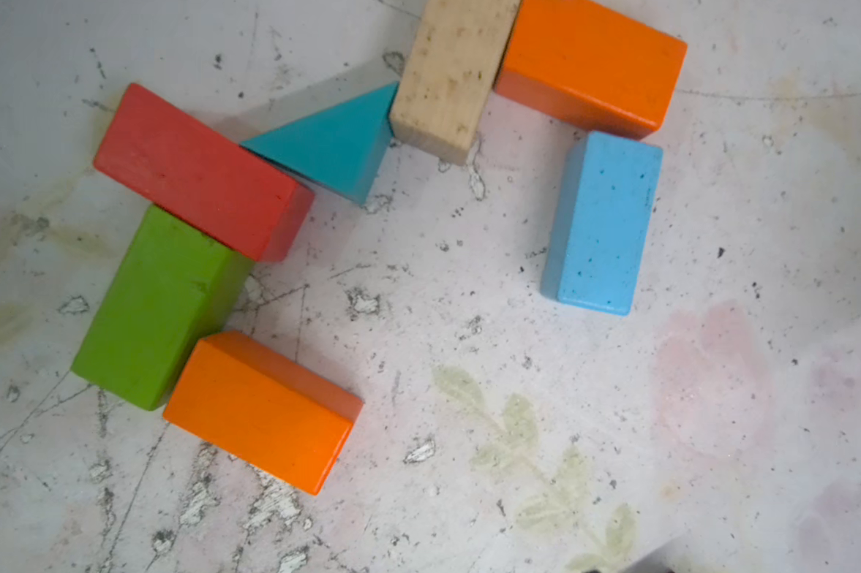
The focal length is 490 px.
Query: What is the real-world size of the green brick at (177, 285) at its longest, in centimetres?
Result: About 6.0 centimetres
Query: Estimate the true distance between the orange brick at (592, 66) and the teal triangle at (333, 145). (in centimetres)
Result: About 9.2 centimetres
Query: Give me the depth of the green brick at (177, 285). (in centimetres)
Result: About 16.6 centimetres
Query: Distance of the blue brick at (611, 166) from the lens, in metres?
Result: About 0.174 metres
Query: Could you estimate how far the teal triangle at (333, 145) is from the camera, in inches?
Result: About 6.5 inches
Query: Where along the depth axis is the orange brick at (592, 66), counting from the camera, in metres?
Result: About 0.170 metres
